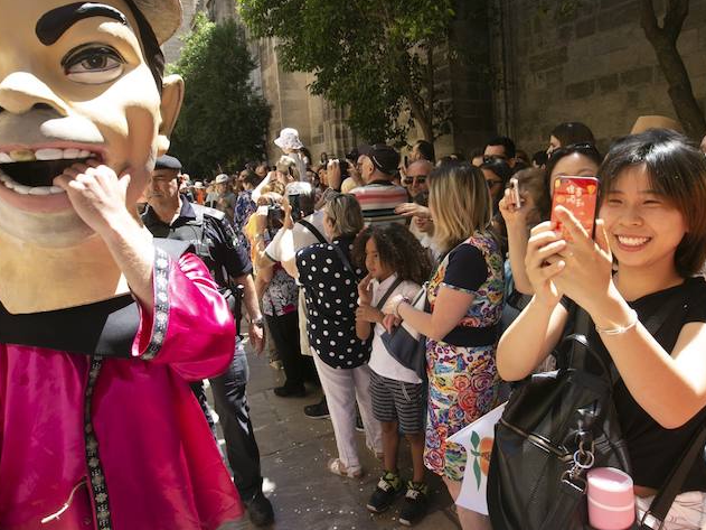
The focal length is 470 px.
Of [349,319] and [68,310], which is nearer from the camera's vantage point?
[68,310]

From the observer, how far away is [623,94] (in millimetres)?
6139

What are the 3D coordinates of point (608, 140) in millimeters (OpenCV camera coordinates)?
(3576, -1747, 6377)

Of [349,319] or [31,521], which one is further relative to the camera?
[349,319]

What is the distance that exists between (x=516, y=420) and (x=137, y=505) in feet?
3.26

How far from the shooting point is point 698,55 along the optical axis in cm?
537

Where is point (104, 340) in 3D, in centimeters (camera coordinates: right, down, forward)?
(-55, 16, 106)

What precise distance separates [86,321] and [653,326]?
1390mm

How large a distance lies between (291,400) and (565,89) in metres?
6.02

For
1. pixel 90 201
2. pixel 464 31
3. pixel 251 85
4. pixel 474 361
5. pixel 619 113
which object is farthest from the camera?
pixel 251 85

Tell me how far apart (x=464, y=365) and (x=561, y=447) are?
1012 millimetres

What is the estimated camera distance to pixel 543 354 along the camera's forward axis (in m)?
1.37

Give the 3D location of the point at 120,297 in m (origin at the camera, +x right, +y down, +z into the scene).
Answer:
(-0.55, 0.07, 1.13)

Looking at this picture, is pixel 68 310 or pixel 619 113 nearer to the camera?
pixel 68 310

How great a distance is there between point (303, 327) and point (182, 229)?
4.02 ft

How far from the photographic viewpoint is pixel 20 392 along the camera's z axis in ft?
3.73

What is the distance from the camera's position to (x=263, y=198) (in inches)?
192

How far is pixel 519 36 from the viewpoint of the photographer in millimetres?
7339

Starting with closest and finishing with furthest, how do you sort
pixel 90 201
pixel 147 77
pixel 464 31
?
pixel 90 201, pixel 147 77, pixel 464 31

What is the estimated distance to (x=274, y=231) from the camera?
439cm

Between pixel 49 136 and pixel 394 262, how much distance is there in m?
1.82

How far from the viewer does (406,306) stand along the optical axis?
227cm

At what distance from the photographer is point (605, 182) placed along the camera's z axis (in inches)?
51.6
